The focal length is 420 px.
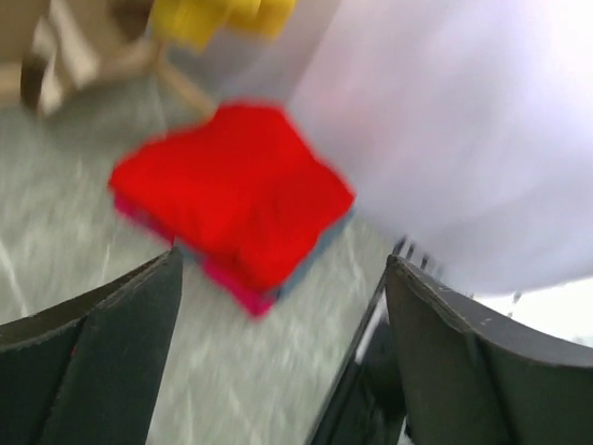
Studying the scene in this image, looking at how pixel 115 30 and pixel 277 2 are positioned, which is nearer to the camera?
pixel 115 30

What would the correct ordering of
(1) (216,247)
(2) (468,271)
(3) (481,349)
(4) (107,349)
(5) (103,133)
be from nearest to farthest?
(3) (481,349) → (4) (107,349) → (1) (216,247) → (5) (103,133) → (2) (468,271)

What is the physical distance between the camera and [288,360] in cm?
44.5

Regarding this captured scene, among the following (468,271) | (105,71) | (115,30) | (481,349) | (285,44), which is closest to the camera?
(481,349)

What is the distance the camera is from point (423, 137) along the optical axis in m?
0.61

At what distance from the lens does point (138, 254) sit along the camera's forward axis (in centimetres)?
42.4

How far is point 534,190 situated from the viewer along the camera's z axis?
582 millimetres

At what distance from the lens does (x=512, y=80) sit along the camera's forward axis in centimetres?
52.2

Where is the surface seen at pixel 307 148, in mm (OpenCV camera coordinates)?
(17, -108, 616)

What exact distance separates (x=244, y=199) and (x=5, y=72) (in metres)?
0.29

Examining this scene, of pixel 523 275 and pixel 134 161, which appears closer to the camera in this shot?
pixel 134 161

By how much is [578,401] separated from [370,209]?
0.66 m

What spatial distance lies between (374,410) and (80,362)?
426 mm

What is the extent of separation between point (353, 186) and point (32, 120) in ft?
1.49

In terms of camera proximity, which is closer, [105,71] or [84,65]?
[84,65]

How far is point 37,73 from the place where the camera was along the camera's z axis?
1.225 ft

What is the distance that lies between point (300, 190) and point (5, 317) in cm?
33.7

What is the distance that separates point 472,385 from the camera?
75 mm

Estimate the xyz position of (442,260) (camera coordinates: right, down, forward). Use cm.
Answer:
(24.4, 6.4, 70.3)

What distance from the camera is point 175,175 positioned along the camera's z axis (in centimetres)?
44.7

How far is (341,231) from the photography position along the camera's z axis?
61.8 cm

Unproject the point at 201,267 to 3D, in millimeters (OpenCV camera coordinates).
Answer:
(-100, 47, 447)

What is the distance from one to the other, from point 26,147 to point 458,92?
52.0cm
